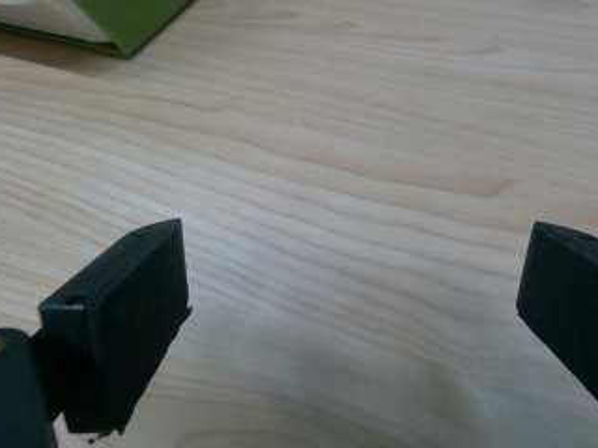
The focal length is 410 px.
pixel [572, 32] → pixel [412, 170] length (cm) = 14.5
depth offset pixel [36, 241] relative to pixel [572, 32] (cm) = -6.3
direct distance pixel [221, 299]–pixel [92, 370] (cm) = 7.5
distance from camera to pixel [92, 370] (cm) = 6.2
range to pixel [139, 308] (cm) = 7.2
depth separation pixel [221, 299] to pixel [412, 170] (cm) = 2.9
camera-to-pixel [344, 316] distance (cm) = 13.0
